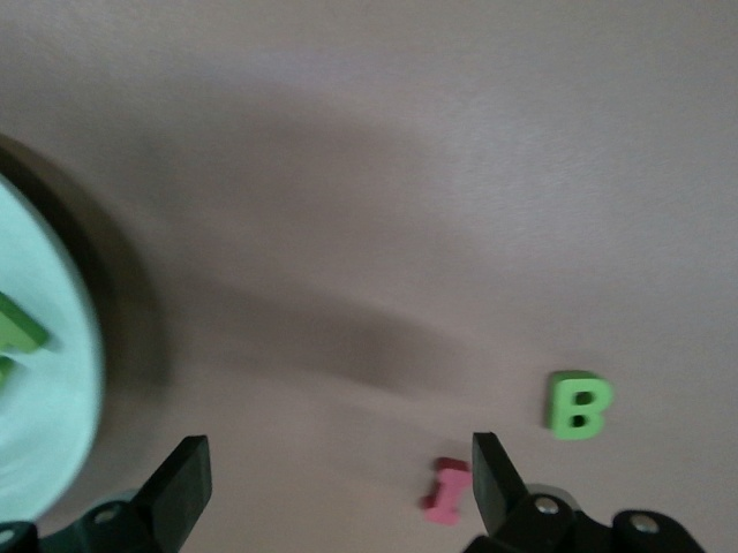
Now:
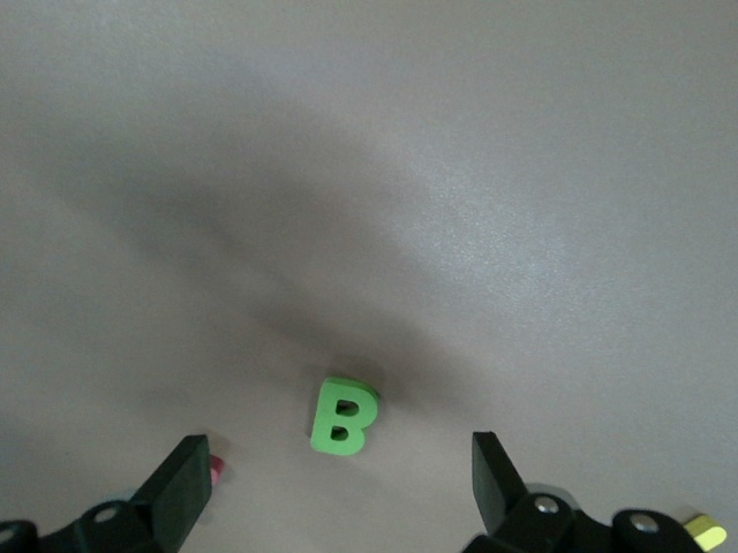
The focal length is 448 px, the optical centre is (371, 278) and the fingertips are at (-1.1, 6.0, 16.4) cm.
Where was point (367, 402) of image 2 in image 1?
[602, 389]
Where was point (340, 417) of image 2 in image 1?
[577, 407]
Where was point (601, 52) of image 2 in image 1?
out of view
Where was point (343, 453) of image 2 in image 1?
[583, 437]
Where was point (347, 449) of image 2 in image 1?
[587, 433]
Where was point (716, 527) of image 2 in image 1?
out of view
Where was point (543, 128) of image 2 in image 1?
out of view
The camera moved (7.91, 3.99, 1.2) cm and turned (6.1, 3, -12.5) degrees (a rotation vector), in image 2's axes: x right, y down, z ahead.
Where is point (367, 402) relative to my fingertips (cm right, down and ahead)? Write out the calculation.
In image 1: (602, 389)
Lens distortion: small
Without the rotation = (602, 389) rotated by (-6.1, -3, 12.5) degrees = (547, 484)
Parallax in x = 547 − 367 = 180 px
Pixels from centre = 547 − 371 = 176 px
Depth = (focal length × move right − pixels from centre × move ahead) / parallax = (448 × 7.91 − 176 × 1.2) / 180 = (3543.68 − 211.2) / 180 = 3332.48 / 180 = 18.5 cm
Right of the camera = (x − centre x) × depth / focal length = (367 − 371) × 18.5 / 448 = -0.2 cm
Down from the camera = (y − centre y) × depth / focal length = (402 − 278) × 18.5 / 448 = 5.1 cm
From the fingertips = (right, down, depth) − fingertips = (-0.2, 5.1, 18.5) − (-1.1, 6.0, 16.4) = (0.9, -0.9, 2.1) cm
Between the fingers? no
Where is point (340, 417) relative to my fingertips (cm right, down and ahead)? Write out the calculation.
In image 1: (577, 407)
Lens distortion: small
Without the rotation = (577, 407) rotated by (-6.1, -3, 12.5) degrees = (519, 497)
Parallax in x = 519 − 340 = 179 px
Pixels from centre = 519 − 371 = 148 px
Depth = (focal length × move right − pixels from centre × move ahead) / parallax = (448 × 7.91 − 148 × 1.2) / 179 = (3543.68 − 177.6) / 179 = 3366.08 / 179 = 18.8 cm
Right of the camera = (x − centre x) × depth / focal length = (340 − 371) × 18.8 / 448 = -1.3 cm
Down from the camera = (y − centre y) × depth / focal length = (417 − 278) × 18.8 / 448 = 5.8 cm
From the fingertips = (right, down, depth) − fingertips = (-1.3, 5.8, 18.8) − (-1.1, 6.0, 16.4) = (-0.2, -0.2, 2.4) cm
Between the fingers? no
